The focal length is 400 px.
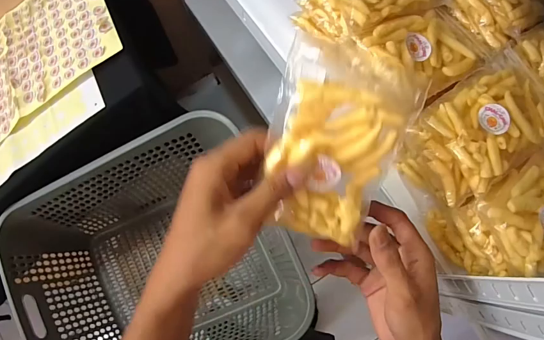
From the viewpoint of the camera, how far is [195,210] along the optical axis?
265 millimetres

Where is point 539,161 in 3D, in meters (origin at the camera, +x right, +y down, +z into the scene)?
(0.249, -0.008, 0.308)

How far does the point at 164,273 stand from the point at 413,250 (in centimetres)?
19.9

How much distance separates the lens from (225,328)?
892 mm

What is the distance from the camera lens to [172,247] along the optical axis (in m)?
0.27

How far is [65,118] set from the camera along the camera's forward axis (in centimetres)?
65.9

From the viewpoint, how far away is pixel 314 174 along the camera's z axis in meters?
0.28

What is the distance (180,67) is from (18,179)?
0.82 meters

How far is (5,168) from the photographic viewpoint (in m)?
0.65

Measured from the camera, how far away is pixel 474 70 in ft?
1.08

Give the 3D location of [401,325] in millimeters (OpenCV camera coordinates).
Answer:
(100, 123, 283)

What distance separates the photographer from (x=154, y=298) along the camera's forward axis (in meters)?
0.27

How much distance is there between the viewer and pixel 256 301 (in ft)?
3.08

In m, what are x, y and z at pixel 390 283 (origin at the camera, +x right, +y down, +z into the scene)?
(0.089, 0.087, 0.282)
